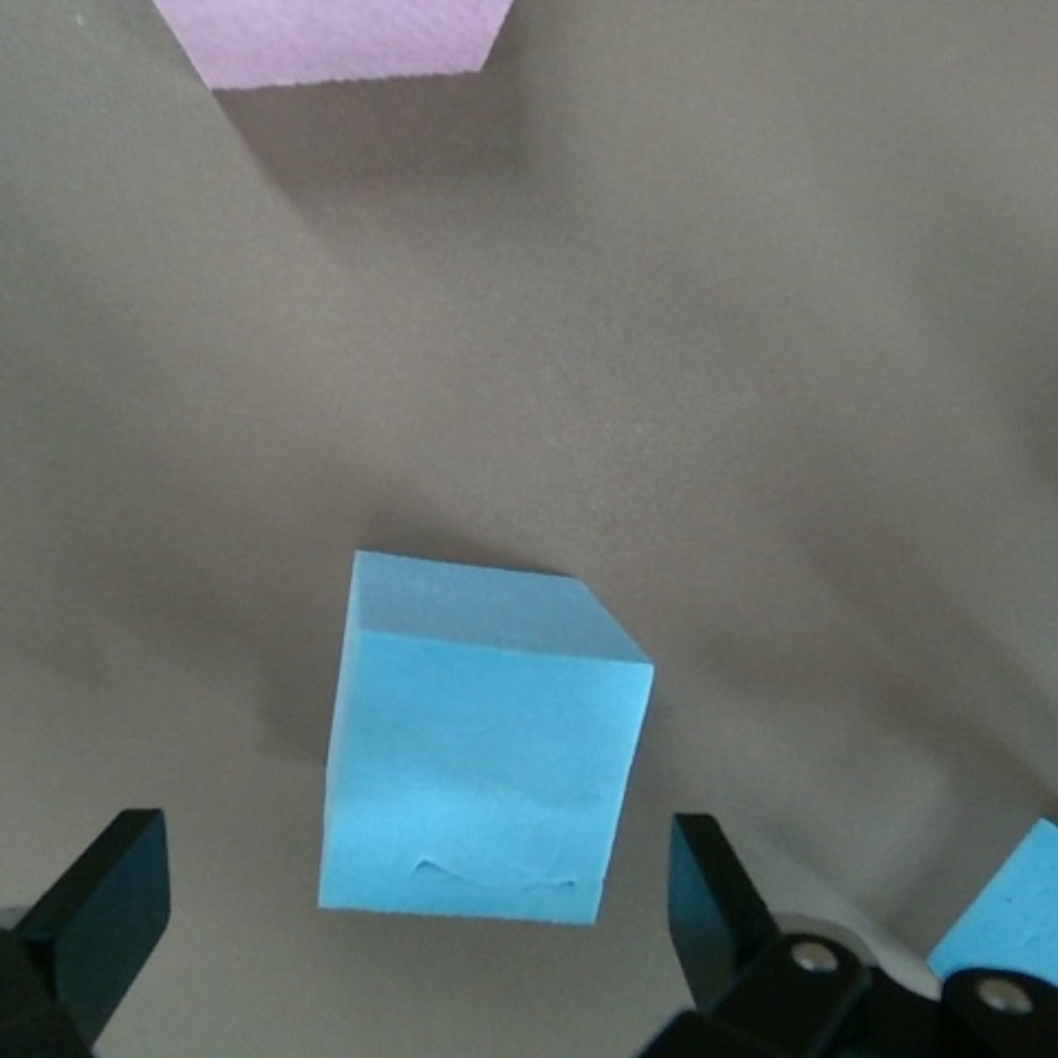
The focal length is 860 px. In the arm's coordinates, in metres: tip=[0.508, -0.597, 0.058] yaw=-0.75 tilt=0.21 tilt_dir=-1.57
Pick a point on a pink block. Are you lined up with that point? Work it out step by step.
Pink block: at (241, 42)
Going straight down, the gripper lands at: (418, 861)
Offset right in the image ≈ -0.025 m
Offset up in the image ≈ 0.152 m
Image right, in the arm's axes = (cos(yaw), sin(yaw)) = (cos(-0.75), sin(-0.75)) = (0.732, -0.682)
Image up, in the arm's axes = (-sin(yaw), cos(yaw)) = (0.682, 0.732)
Move = offset right × image right + offset up × image up = -0.025 × (0.732, -0.682) + 0.152 × (0.682, 0.732) = (0.085, 0.128) m
Target = tip + move = (0.508, -0.597) + (0.085, 0.128) = (0.593, -0.469) m
Length of the move = √(0.085² + 0.128²) = 0.154 m
Lined up (within 0.02 m)? 0.154 ≥ 0.02, so no
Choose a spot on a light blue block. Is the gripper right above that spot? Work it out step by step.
Light blue block: at (492, 684)
Going straight down, the gripper lands at: (418, 861)
Offset right in the image ≈ 0.015 m
Offset up in the image ≈ 0.037 m
Image right, in the arm's axes = (cos(yaw), sin(yaw)) = (cos(-0.75), sin(-0.75)) = (0.732, -0.682)
Image up, in the arm's axes = (-sin(yaw), cos(yaw)) = (0.682, 0.732)
Move = offset right × image right + offset up × image up = 0.015 × (0.732, -0.682) + 0.037 × (0.682, 0.732) = (0.036, 0.017) m
Target = tip + move = (0.508, -0.597) + (0.036, 0.017) = (0.544, -0.580) m
Length of the move = √(0.036² + 0.017²) = 0.040 m
Lined up (within 0.02 m)? 0.040 ≥ 0.02, so no
